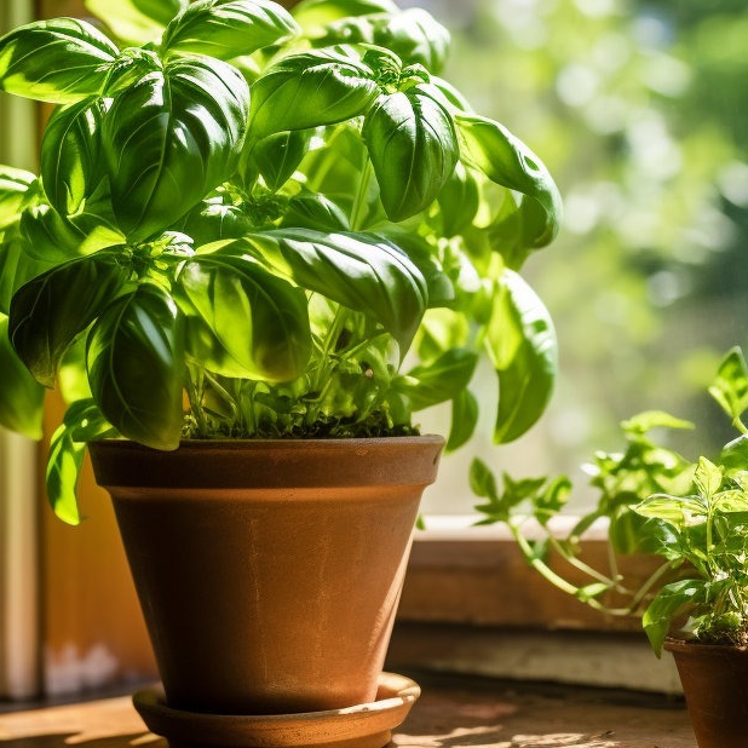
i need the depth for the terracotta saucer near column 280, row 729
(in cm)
86.2 centimeters
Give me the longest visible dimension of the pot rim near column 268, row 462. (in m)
0.149 meters
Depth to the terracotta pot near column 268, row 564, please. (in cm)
86.4 centimeters
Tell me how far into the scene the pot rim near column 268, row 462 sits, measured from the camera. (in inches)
33.6 inches
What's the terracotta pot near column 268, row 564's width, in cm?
12.0 centimeters
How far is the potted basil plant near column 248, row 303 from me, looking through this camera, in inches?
31.9 inches
